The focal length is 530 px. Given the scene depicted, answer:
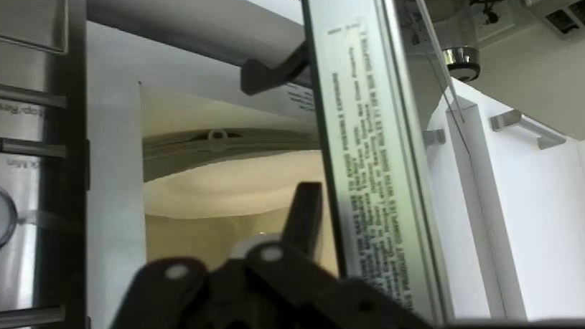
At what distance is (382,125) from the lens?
0.164 meters

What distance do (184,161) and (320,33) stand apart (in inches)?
9.59

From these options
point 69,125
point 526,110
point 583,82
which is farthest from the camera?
point 526,110

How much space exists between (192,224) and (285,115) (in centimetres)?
33.9

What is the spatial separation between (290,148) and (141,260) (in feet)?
0.542

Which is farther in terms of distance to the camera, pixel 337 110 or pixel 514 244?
pixel 514 244

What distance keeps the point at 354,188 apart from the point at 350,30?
54mm

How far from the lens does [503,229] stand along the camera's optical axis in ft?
1.683

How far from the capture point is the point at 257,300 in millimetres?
115

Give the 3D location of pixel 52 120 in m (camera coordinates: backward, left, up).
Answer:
(-0.227, 0.096, 0.018)

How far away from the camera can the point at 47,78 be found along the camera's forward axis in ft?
0.754

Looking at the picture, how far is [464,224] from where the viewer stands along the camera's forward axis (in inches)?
20.10

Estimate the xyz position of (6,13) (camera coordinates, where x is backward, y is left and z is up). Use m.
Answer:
(-0.226, 0.113, 0.061)

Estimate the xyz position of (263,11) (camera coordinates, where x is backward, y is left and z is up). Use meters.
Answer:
(-0.330, 0.018, 0.096)

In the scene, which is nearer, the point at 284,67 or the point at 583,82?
the point at 284,67

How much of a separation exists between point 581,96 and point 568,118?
5.9 centimetres

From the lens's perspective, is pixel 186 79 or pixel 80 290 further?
pixel 186 79

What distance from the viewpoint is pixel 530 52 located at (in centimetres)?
123.3

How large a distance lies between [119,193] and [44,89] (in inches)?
2.73

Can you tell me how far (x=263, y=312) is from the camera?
11.7 centimetres

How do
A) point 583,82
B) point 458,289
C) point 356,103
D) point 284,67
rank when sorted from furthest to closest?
point 583,82 → point 458,289 → point 284,67 → point 356,103

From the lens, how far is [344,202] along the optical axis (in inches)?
6.54

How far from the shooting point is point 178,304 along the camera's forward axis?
10.0 centimetres
